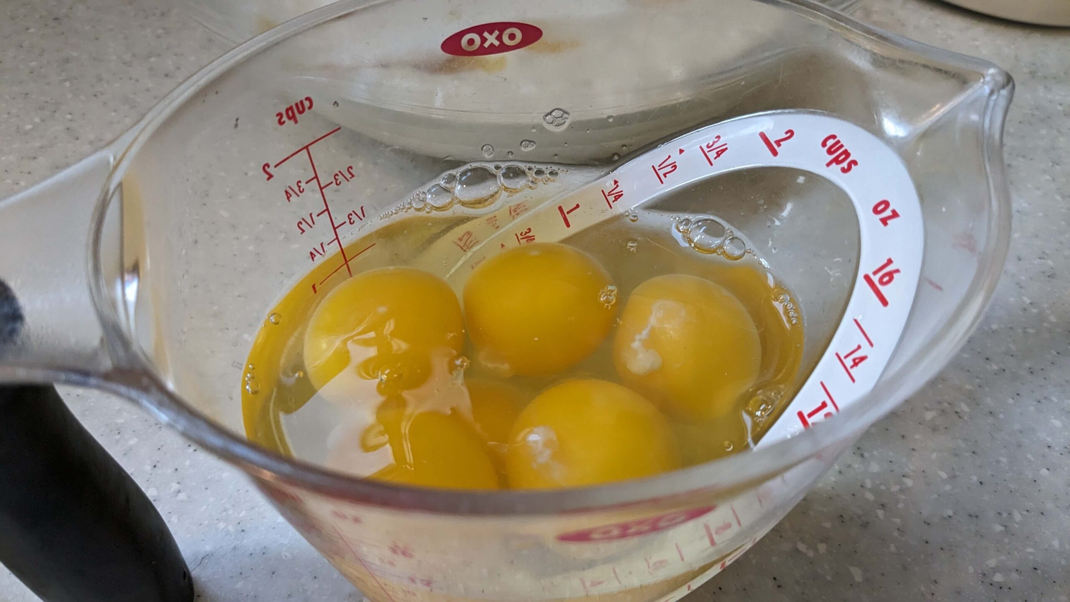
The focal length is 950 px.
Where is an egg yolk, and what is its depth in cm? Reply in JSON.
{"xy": [417, 450], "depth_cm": 22.7}
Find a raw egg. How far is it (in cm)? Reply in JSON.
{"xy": [587, 437], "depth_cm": 21.9}
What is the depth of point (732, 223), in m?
0.287
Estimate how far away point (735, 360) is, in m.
0.250
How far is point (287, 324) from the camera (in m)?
0.264
